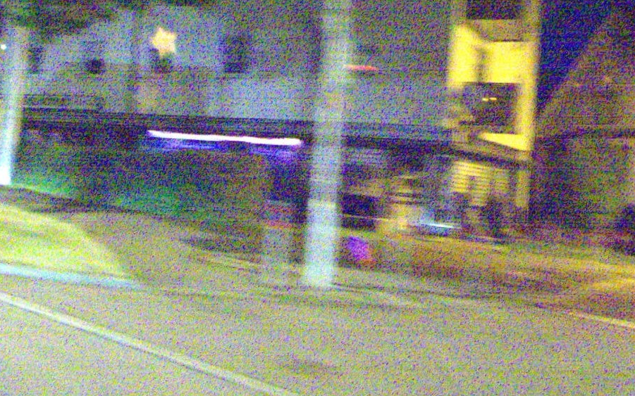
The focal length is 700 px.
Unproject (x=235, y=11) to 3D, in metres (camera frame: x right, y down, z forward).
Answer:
(-2.59, -5.67, 21.51)

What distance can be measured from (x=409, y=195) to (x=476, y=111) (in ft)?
10.9

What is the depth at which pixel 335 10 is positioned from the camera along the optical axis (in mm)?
8544

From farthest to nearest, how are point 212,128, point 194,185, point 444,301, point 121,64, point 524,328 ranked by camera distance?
1. point 121,64
2. point 212,128
3. point 194,185
4. point 444,301
5. point 524,328

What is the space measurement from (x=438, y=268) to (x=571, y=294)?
1978mm

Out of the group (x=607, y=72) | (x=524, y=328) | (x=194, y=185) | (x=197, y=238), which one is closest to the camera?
(x=524, y=328)

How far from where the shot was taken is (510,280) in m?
11.7

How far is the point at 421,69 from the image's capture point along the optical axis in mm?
18930

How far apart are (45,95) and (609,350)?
22.9 m

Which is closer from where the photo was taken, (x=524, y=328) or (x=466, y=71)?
(x=524, y=328)

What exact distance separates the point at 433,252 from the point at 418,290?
7.19 m

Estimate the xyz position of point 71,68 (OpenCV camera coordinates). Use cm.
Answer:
(-914, -463, 2475)

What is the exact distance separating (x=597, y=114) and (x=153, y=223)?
3031cm

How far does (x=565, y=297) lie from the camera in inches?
417

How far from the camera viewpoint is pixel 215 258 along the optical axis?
9.07m

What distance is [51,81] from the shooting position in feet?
82.6

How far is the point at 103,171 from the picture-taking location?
42.4 feet

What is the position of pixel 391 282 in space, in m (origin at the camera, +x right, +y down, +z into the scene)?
(0.88, 1.00, 8.85)

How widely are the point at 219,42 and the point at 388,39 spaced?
5683mm

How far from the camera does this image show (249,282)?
790cm

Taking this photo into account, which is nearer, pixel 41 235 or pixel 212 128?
pixel 41 235

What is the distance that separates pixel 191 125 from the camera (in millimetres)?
21760

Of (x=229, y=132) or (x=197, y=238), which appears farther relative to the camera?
(x=229, y=132)
